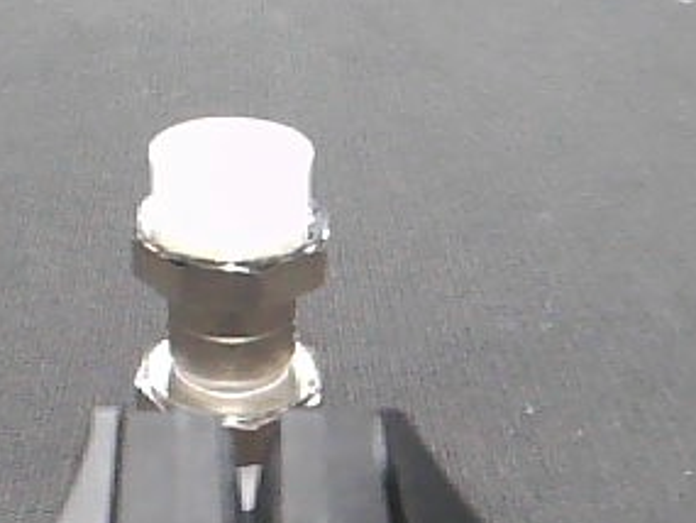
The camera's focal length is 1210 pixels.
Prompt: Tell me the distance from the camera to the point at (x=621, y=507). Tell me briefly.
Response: Roughly 33.4 cm from the viewpoint.

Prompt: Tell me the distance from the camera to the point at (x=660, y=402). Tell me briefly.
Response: Roughly 37.5 cm from the viewpoint.

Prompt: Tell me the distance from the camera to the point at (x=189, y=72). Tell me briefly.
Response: Roughly 61.1 cm from the viewpoint.

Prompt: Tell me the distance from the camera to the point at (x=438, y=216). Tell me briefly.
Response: Roughly 48.4 cm from the viewpoint.

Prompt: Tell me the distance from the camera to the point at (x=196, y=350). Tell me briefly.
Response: Roughly 24.7 cm from the viewpoint.

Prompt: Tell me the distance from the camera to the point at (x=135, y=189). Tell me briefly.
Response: Roughly 49.2 cm from the viewpoint.

